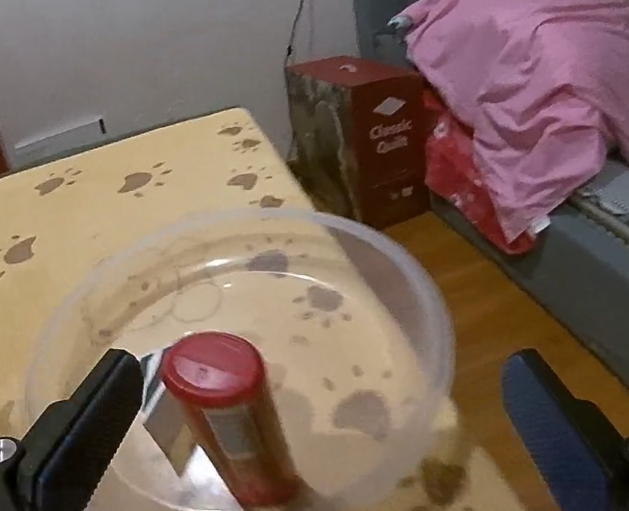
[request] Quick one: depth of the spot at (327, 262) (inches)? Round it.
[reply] 12 inches
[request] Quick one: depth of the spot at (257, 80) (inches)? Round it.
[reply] 68 inches
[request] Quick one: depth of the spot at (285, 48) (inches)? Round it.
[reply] 66 inches
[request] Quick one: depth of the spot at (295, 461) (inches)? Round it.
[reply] 8 inches
